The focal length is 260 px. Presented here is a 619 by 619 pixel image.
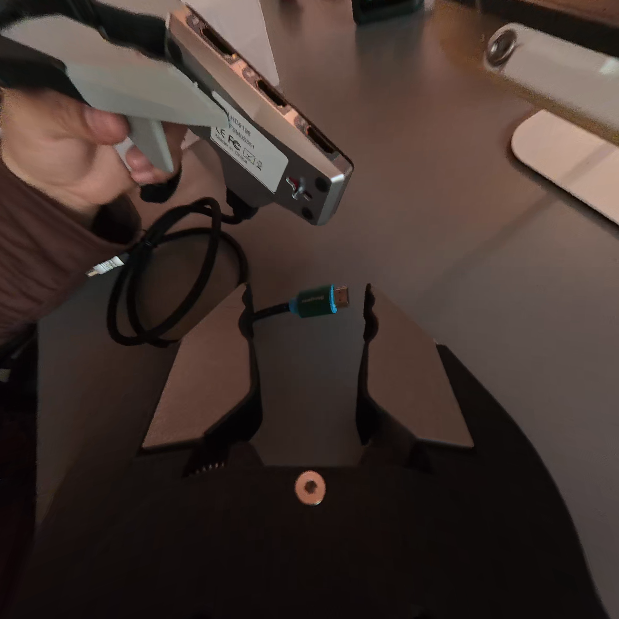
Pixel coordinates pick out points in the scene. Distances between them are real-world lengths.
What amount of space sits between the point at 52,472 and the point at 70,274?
0.555 feet

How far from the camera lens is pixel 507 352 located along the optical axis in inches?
6.04

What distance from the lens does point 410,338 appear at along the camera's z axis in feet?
0.310

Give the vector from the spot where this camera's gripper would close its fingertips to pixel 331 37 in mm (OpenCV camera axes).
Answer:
(27, -317, 164)

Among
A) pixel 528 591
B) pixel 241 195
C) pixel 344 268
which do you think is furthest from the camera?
pixel 344 268

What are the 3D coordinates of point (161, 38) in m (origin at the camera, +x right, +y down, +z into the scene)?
(-0.071, -0.129, 0.124)

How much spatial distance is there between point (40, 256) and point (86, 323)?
69mm

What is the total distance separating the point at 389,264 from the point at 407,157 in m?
0.104

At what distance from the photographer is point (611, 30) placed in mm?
90

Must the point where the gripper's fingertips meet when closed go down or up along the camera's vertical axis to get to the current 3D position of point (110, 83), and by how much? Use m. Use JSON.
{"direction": "up", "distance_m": 0.079}

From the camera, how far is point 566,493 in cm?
12.6

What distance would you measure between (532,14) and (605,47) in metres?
0.034

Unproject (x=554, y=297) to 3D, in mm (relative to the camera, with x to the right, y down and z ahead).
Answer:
(147, -7, 156)

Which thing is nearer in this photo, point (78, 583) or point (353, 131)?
point (78, 583)

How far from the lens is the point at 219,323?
0.101m

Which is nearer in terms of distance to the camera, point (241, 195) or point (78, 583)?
point (78, 583)

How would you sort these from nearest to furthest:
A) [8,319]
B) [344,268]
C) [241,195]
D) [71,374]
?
1. [241,195]
2. [344,268]
3. [71,374]
4. [8,319]

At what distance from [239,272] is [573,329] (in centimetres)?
23.2

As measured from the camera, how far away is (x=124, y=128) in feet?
0.439

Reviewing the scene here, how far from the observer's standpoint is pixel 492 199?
188 millimetres

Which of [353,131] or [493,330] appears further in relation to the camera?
[353,131]

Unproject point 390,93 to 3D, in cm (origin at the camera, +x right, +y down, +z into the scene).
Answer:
(8.0, -21.2, 25.5)

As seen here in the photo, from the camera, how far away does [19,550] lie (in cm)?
26.2

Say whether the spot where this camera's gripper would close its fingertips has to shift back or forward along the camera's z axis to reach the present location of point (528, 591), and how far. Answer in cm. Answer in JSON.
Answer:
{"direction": "back", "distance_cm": 11.4}

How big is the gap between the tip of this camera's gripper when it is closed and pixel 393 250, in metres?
0.083

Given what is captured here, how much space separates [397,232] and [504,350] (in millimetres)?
107

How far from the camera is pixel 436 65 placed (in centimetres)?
25.1
